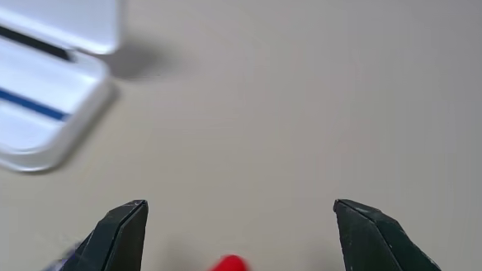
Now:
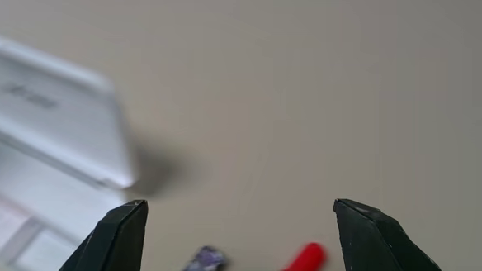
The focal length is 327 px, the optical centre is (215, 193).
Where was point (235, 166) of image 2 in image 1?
[152, 142]
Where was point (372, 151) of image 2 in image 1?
[323, 154]
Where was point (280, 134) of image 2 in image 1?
[217, 114]
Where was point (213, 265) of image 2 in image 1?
hidden
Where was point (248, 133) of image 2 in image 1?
[178, 106]
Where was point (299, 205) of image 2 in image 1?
[225, 204]
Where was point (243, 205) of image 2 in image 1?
[152, 193]
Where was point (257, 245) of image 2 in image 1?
[159, 249]
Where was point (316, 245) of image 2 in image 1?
[236, 258]
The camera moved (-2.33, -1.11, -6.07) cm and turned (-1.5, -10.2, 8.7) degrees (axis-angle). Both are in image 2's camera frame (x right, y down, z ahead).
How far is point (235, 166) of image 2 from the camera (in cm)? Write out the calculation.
Match in image 1: (152, 142)
Lens distortion: small
Corrected for the turn = (152, 142) rotated by (1.5, 10.2, -8.7) degrees = (203, 140)
Shift in x = 203 - 235 = -32 px
Pixels from centre = 203 - 215 = -12 px
Depth = (focal length × move right - pixels from centre × move ahead) / shift = (327 × (-2.33) - (-12) × (-6.07)) / (-32) = (-761.91 - 72.84) / (-32) = -834.75 / (-32) = 26.1 cm
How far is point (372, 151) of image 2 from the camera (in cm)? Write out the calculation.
Match in image 1: (323, 154)
Lens distortion: small
Corrected for the turn = (323, 154) rotated by (1.5, 10.2, -8.7) degrees = (384, 120)
Shift in y = 120 - 151 = -31 px
Pixels from centre = 120 - 193 = -73 px
Depth = (focal length × move down - pixels from centre × move ahead) / shift = (327 × (-1.11) - (-73) × (-6.07)) / (-31) = (-362.97 - 443.11) / (-31) = -806.08 / (-31) = 26.0 cm
